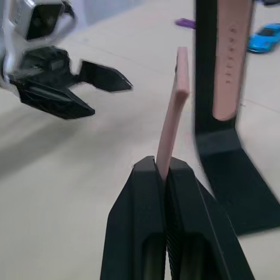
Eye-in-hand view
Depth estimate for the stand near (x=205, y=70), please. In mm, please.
210 millimeters
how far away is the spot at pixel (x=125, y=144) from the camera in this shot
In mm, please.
301 millimeters
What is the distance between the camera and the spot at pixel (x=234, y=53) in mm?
171 millimeters
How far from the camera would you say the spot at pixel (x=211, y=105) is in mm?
241 millimeters
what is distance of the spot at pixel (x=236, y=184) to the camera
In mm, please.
231 millimeters
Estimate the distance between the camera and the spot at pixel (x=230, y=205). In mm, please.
215 millimeters
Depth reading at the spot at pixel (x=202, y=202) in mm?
66 millimeters
